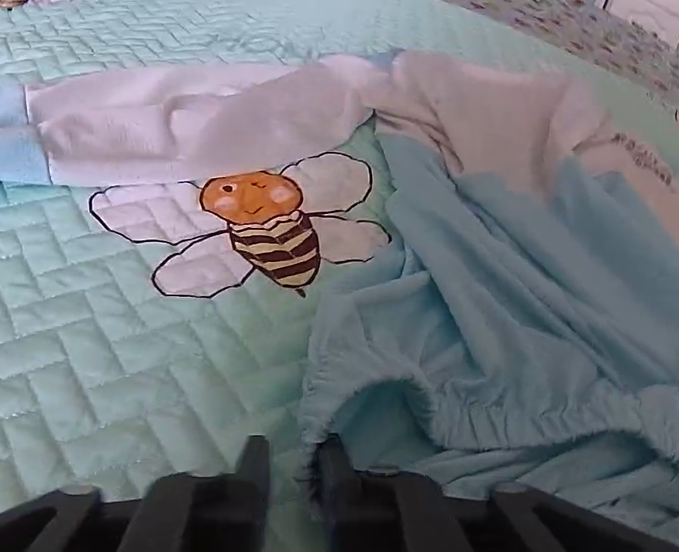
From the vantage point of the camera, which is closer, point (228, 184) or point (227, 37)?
point (228, 184)

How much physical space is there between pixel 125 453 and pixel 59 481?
0.073 feet

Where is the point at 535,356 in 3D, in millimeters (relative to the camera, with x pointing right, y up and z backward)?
(69, -27, -192)

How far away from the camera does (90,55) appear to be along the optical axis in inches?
13.58

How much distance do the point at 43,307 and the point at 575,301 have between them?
0.203 metres

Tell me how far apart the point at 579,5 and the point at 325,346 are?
1369mm

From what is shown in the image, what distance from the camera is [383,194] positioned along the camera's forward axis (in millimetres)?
302

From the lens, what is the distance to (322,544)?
0.496 feet

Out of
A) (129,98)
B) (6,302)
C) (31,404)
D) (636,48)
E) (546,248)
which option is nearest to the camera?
(31,404)

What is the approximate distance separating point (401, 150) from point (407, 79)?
0.080 metres

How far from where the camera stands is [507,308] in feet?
0.706

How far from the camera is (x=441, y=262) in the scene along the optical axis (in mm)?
219

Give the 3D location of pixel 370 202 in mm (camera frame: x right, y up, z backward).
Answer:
(16, 37, -294)

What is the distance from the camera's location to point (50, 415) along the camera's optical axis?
0.517ft

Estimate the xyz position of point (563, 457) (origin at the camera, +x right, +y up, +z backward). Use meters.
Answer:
(0.073, -0.057, -0.170)

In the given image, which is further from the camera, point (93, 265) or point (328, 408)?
point (93, 265)

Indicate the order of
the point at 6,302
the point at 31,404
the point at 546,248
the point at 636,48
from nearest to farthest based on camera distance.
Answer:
the point at 31,404 → the point at 6,302 → the point at 546,248 → the point at 636,48

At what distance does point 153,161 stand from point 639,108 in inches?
25.13

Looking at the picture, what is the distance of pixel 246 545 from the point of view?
8.9 cm

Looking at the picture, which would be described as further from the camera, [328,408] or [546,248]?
[546,248]

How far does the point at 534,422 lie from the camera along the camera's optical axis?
0.570 feet

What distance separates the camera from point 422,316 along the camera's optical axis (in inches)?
7.97

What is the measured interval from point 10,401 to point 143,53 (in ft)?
0.963
